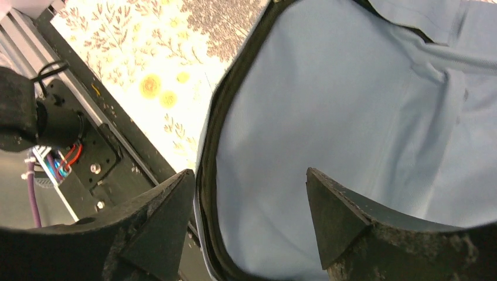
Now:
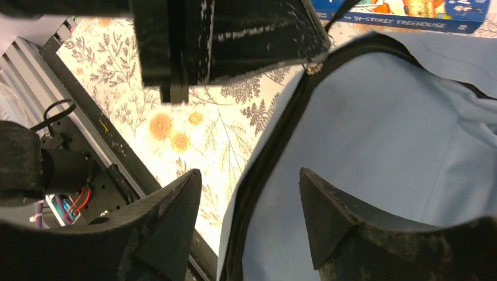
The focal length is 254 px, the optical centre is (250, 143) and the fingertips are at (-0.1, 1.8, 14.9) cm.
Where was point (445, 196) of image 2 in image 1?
[398, 131]
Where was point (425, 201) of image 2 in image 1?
[383, 137]
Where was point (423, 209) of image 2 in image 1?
[381, 145]
